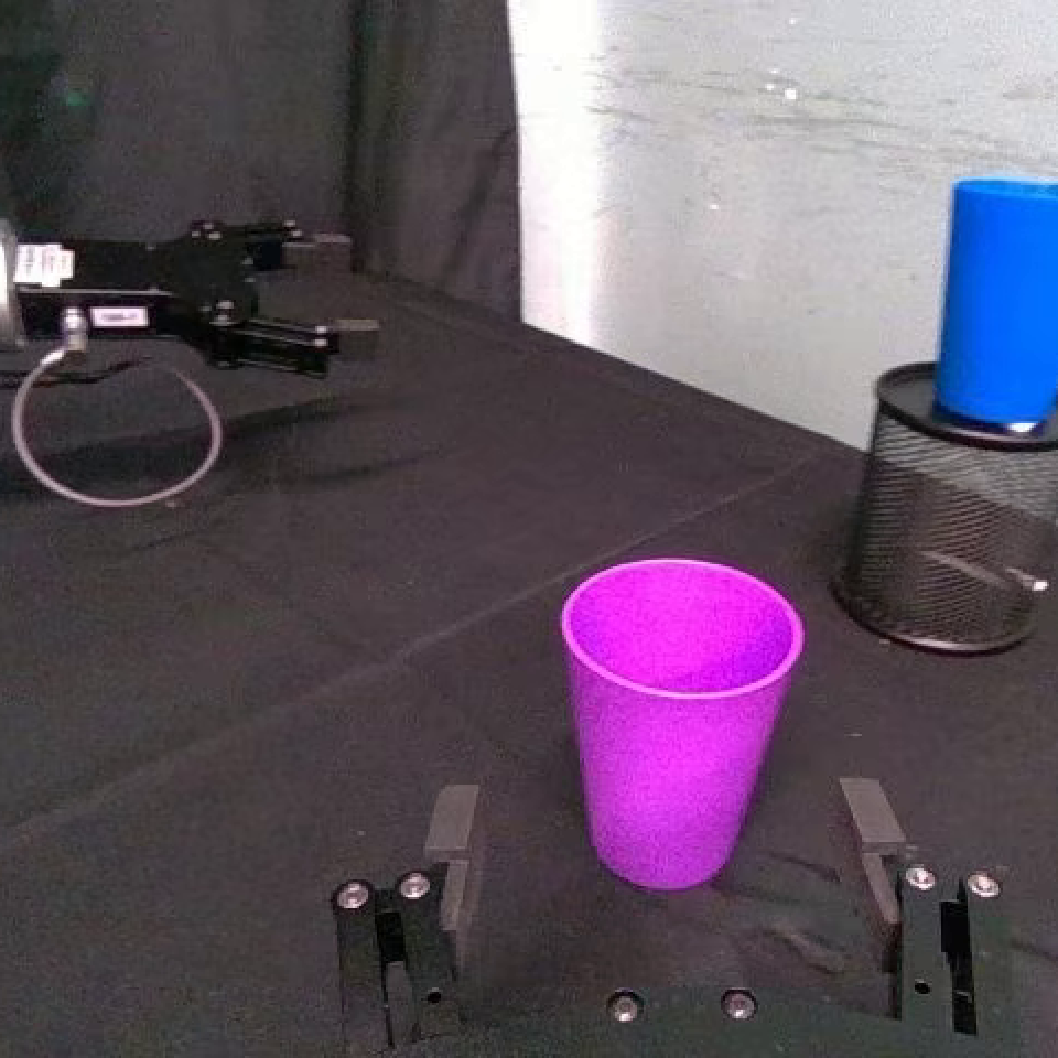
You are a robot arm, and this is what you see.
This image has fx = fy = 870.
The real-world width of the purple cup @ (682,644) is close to 0.054 m.
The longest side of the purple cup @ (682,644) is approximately 0.092 m.
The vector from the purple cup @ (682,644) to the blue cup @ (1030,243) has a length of 0.180 m.
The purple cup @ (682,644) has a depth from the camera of 0.271 m.
